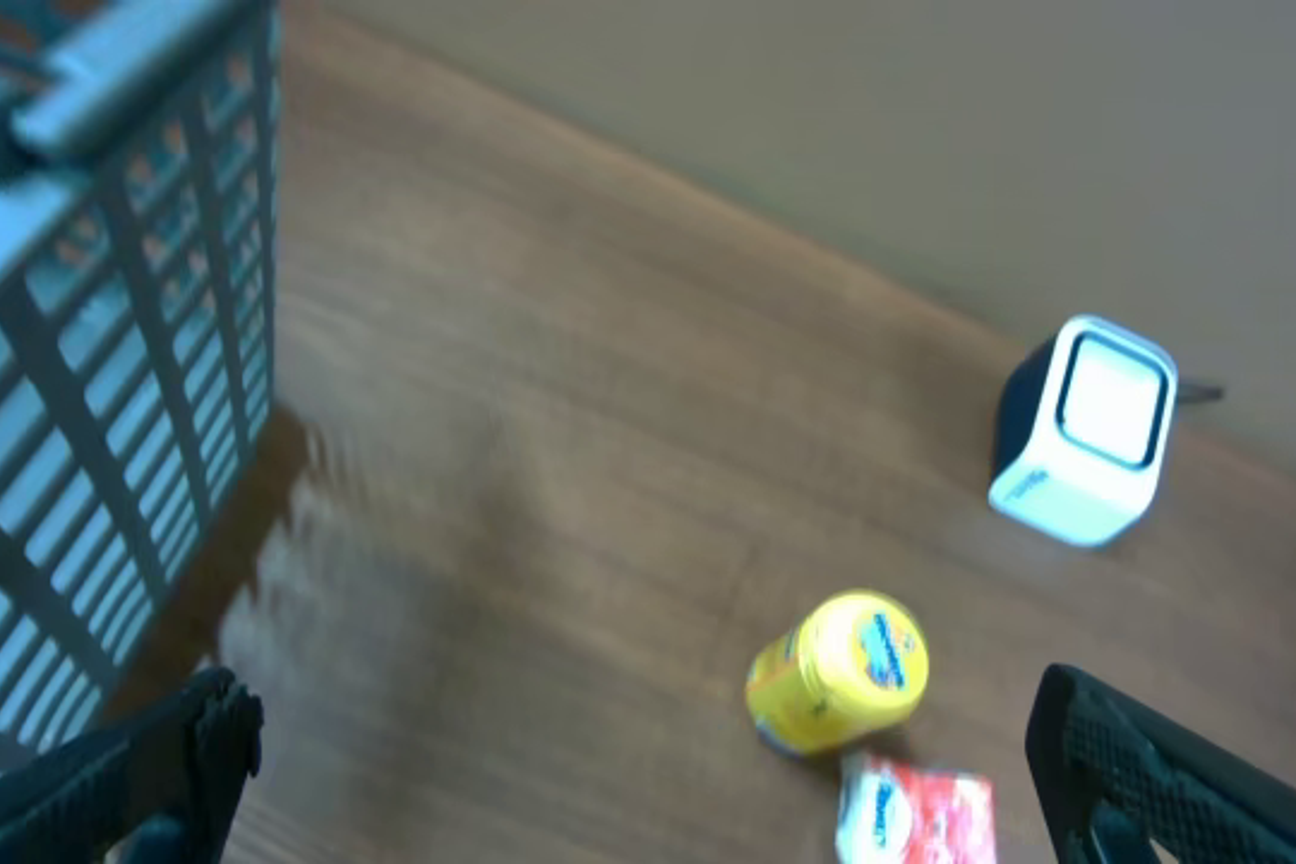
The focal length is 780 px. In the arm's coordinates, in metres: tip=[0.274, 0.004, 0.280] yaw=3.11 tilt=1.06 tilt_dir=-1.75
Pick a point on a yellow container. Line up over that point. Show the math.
Yellow container: pixel (836, 675)
Where the gripper would land: below the picture
Error right in the picture ~ 0.143 m
Error up in the picture ~ 0.073 m
Picture right, in the arm's axes = (cos(yaw), sin(yaw)) = (cos(3.11), sin(3.11)) = (-1.000, 0.032)
Picture up, in the arm's axes = (-sin(yaw), cos(yaw)) = (-0.032, -1.000)
Move = error right * picture right + error up * picture up = 0.143 * (-1.000, 0.032) + 0.073 * (-0.032, -1.000) = (-0.145, -0.068) m
New position = tip + move = (0.274, 0.004) + (-0.145, -0.068) = (0.129, -0.064) m
Length of the move = sqrt((-0.145)**2 + (-0.068)**2) = 0.160 m
Lined up before the move (within 0.02 m)? 0.160 >= 0.02, so no
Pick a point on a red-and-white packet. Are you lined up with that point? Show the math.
Red-and-white packet: pixel (915, 814)
Where the gripper would land: below the picture
Error right in the picture ~ 0.208 m
Error up in the picture ~ 0.029 m
Picture right, in the arm's axes = (cos(yaw), sin(yaw)) = (cos(3.11), sin(3.11)) = (-1.000, 0.032)
Picture up, in the arm's axes = (-sin(yaw), cos(yaw)) = (-0.032, -1.000)
Move = error right * picture right + error up * picture up = 0.208 * (-1.000, 0.032) + 0.029 * (-0.032, -1.000) = (-0.209, -0.022) m
New position = tip + move = (0.274, 0.004) + (-0.209, -0.022) = (0.065, -0.018) m
Length of the move = sqrt((-0.209)**2 + (-0.022)**2) = 0.210 m
Lined up (within 0.02 m)? 0.210 >= 0.02, so no
